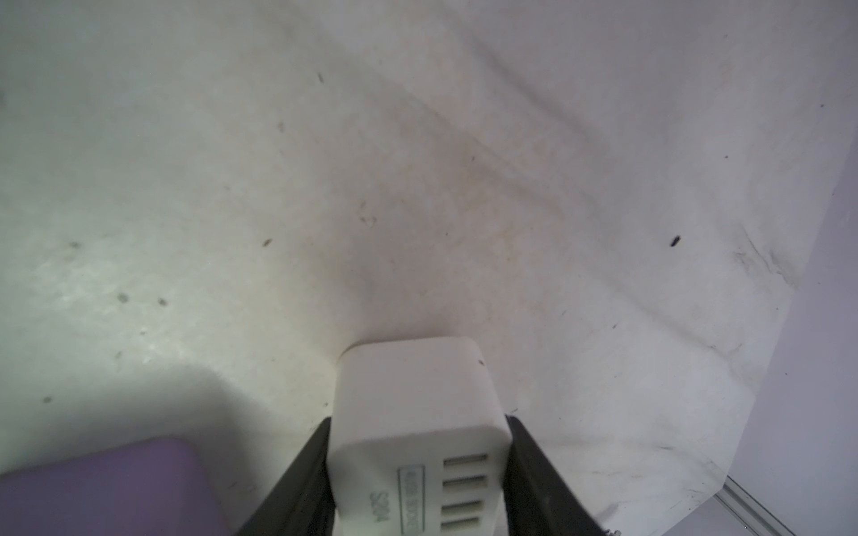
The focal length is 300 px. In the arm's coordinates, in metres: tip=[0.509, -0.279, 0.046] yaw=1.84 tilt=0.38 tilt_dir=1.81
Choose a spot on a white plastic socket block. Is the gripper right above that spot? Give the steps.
White plastic socket block: at (413, 390)
Where the gripper would land: (423, 434)
Offset right in the picture: about -0.003 m
Offset up in the picture: about 0.022 m
Picture right, in the arm's axes = (cos(yaw), sin(yaw)) = (cos(1.84), sin(1.84)) = (-0.266, 0.964)
Picture up, in the arm's axes = (-sin(yaw), cos(yaw)) = (-0.964, -0.266)
Move = offset right * picture right + offset up * picture up = -0.003 * (-0.266, 0.964) + 0.022 * (-0.964, -0.266) = (-0.020, -0.009) m
New position = tip + move = (0.509, -0.279) + (-0.020, -0.009) = (0.489, -0.288) m
Length of the move = sqrt((-0.020)^2 + (-0.009)^2) = 0.022 m
Lined up (within 0.02 m)? 0.022 >= 0.02, so no
